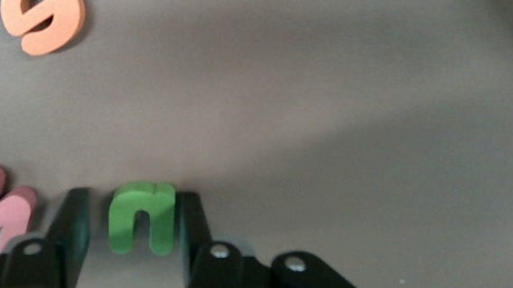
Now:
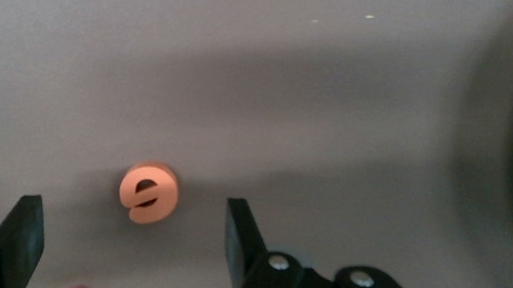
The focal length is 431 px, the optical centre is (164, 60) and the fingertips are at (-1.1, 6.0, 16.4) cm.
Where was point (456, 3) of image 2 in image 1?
out of view
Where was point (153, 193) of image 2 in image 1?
[47, 8]
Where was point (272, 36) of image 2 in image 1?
out of view
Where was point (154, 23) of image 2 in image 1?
out of view
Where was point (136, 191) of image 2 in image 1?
[23, 10]
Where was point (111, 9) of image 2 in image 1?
out of view
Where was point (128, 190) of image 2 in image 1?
[13, 8]
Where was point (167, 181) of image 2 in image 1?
out of view
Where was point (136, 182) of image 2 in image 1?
out of view
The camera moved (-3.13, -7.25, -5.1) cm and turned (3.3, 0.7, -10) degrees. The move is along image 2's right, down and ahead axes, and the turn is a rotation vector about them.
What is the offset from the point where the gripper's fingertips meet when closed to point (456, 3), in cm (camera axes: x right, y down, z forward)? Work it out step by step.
Match in image 1: out of view, so can't triangulate
Depth ≈ 18.2 cm
Right of the camera ≈ 12.5 cm
Down from the camera ≈ -2.4 cm
Offset = (right, down, depth) − fingertips = (12.5, -2.4, 18.2) − (-1.1, 6.0, 16.4) = (13.6, -8.4, 1.8) cm
Is that point where the fingertips would close? no
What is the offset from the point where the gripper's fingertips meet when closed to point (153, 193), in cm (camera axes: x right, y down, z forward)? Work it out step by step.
Match in image 1: (47, 8)
Lens distortion: small
Without the rotation = (47, 8) rotated by (-3.3, -0.7, 10) degrees = (51, 13)
Disparity in y = 13 − 193 = -180 px
Pixels from centre = 13 − 60 = -47 px
Depth = (focal length × move down − pixels from centre × move ahead) / disparity = (431 × (-7.25) − (-47) × (-5.1)) / (-180) = (-3124.75 − 239.7) / (-180) = -3364.45 / (-180) = 18.7 cm
Right of the camera = (x − centre x) × depth / focal length = (153 − 164) × 18.7 / 431 = -0.5 cm
Down from the camera = (y − centre y) × depth / focal length = (193 − 60) × 18.7 / 431 = 5.8 cm
Offset = (right, down, depth) − fingertips = (-0.5, 5.8, 18.7) − (-1.1, 6.0, 16.4) = (0.6, -0.2, 2.3) cm
Is that point where the fingertips would close? no
